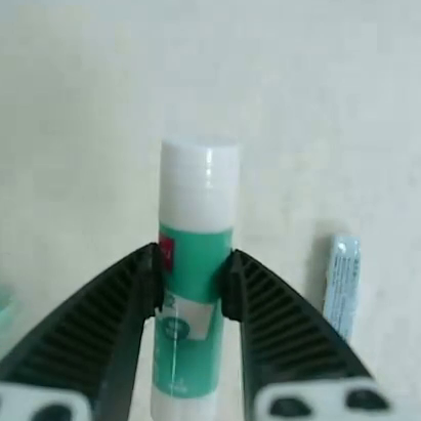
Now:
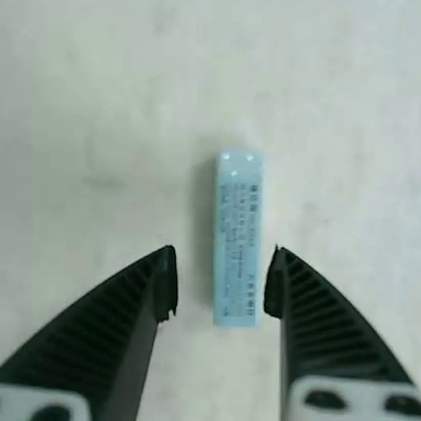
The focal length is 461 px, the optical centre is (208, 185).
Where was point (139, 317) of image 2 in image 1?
on the gripper
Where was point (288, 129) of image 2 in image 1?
[377, 223]
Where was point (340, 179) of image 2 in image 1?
[408, 262]
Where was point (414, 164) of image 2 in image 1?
out of view
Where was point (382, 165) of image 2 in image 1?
out of view
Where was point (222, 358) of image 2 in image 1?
hidden
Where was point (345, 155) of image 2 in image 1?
[413, 246]
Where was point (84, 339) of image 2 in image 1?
on the gripper
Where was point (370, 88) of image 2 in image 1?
out of view
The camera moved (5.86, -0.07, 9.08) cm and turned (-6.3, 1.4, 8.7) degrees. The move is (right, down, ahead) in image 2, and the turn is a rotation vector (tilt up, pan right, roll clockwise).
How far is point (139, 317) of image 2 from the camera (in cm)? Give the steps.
In image 1: it moves with the camera, so can't triangulate
Estimated depth: about 10.7 cm
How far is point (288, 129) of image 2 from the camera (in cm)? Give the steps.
In image 1: (377, 223)
Lens distortion: small
Corrected for the turn = (377, 223) rotated by (6.3, -1.4, -8.7) degrees = (364, 147)
Disparity in x = 364 - 288 = 76 px
Pixels from centre = 364 - 208 = 156 px
Depth = (focal length * move right - pixels from centre * move ahead) / disparity = (461 * 5.86 - 156 * 9.08) / 76 = (2701.46 - 1416.48) / 76 = 1284.98 / 76 = 16.9 cm
